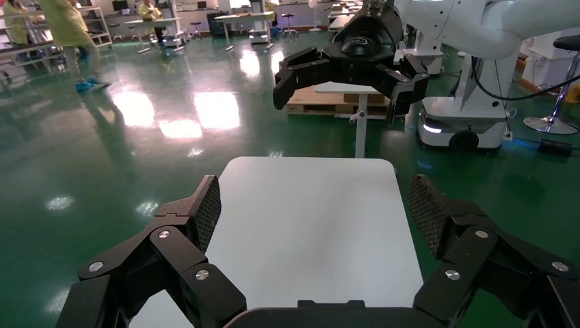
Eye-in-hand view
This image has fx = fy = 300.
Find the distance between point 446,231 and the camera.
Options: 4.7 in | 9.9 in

4.7 in

